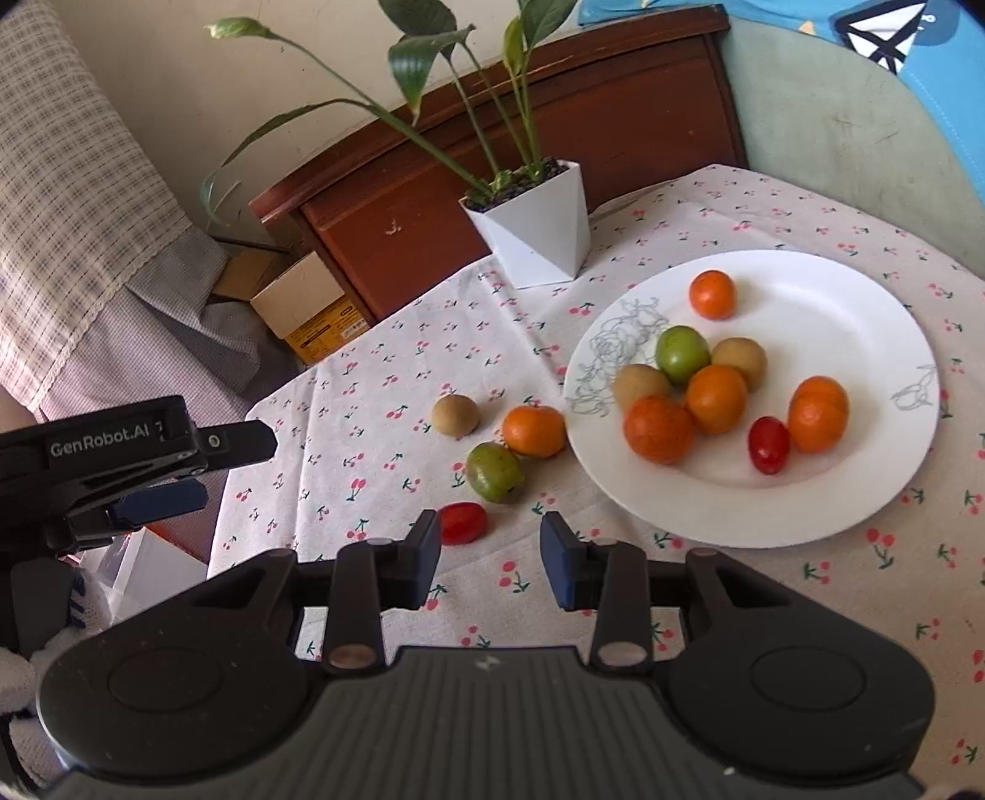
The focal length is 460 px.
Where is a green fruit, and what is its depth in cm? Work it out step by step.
Position in the image: (494, 473)
Endpoints: (471, 450), (516, 494)
Size in the image = sqrt((516 - 471)^2 + (494 - 450)^2) = 63 px
True size: about 3.2 cm
Depth = focal length * true size / size in the image = 460 * 3.2 / 63 = 23.4 cm
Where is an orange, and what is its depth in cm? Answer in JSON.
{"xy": [658, 429], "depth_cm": 18.3}
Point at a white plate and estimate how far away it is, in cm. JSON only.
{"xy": [819, 317], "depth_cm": 20.6}
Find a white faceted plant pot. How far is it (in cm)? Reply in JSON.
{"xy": [535, 234], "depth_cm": 32.5}
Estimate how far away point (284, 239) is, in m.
0.73
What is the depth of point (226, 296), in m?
0.52
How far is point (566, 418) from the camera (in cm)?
23.4
